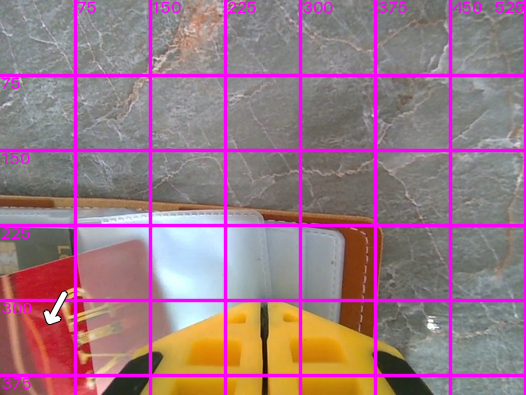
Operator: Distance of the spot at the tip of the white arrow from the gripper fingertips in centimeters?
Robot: 5.9
